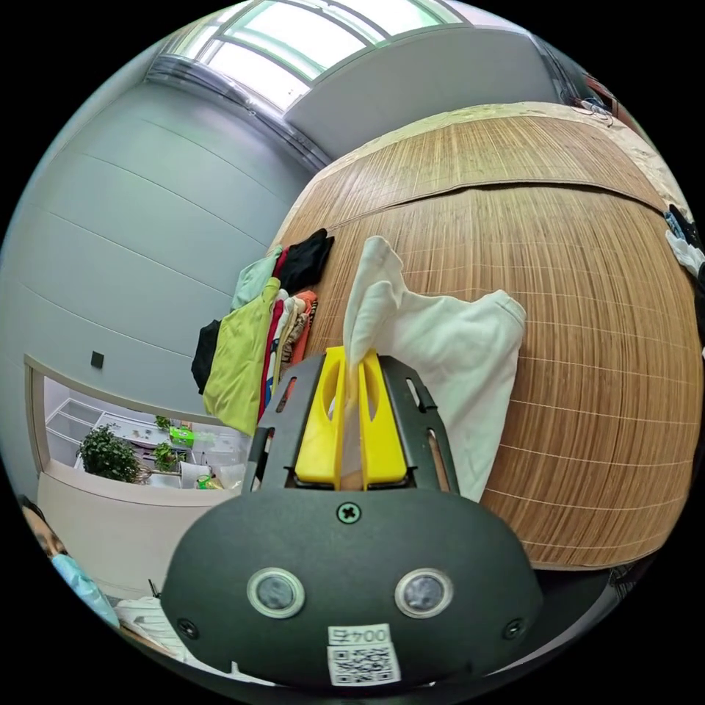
> Find the distance between the surface at (375, 528) and the camera.
About 4.1cm
> What distance is the surface at (204, 312) from the camera at?
About 134.9cm
> The surface at (490, 228) is less than 14cm from camera, true?
No
> Distance from the surface at (463, 200) to the surface at (375, 528)?
About 62.0cm
> Guess how far the surface at (235, 521) is from the lens.
About 3.9cm
> Find the distance between the surface at (463, 200) and the camera.
About 38.2cm
> I need the actual distance from the surface at (187, 440) to the surface at (204, 312), not the on-screen one.
About 355.6cm
> Work out whether the surface at (528, 283) or the surface at (187, 440) is the more distant one.
The surface at (187, 440)
